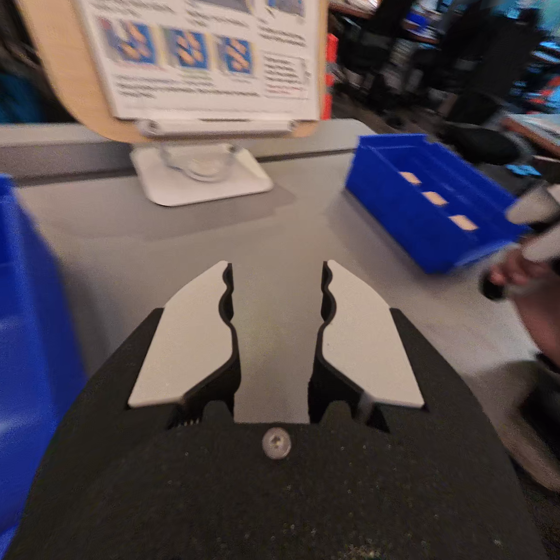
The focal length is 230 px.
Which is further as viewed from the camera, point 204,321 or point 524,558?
point 204,321

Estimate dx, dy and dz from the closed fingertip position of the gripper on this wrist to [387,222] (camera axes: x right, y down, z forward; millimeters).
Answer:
(211, -102, 315)

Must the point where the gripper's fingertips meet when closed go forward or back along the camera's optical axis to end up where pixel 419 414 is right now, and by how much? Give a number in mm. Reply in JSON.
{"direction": "back", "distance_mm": 85}

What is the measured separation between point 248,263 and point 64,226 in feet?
0.847

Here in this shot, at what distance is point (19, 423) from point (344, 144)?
0.787 m

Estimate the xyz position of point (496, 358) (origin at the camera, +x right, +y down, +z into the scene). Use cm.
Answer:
(32.0, 11.5, 34.6)

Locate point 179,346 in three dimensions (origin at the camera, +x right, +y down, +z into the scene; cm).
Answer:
(-3.2, 2.1, 7.5)

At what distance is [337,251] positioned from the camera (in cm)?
40.9

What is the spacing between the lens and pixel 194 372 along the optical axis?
0.221 feet

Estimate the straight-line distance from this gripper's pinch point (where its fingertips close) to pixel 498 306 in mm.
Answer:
471

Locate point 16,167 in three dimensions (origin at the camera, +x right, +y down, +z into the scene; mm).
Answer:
(-410, -175, 366)

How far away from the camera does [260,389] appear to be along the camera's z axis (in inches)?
10.20

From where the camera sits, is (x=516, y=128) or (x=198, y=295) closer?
(x=198, y=295)

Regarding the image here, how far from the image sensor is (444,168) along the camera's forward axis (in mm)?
515

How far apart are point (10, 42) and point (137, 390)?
7.861ft

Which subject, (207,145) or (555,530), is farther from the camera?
(207,145)

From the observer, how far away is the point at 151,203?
0.382 metres

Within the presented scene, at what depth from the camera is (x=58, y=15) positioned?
21.5 cm

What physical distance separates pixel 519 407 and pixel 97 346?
0.532 m

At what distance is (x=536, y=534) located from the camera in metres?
0.041

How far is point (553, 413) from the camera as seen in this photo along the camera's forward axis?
1.022ft

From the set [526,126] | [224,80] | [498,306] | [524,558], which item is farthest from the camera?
[526,126]

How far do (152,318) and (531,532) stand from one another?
10.6 cm

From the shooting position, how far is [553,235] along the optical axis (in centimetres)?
20.8

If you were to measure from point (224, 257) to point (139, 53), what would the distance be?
0.240m

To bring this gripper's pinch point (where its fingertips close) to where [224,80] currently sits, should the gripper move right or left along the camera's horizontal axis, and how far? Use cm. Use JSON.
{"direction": "left", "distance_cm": 6.9}

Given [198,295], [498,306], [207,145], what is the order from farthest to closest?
1. [207,145]
2. [498,306]
3. [198,295]
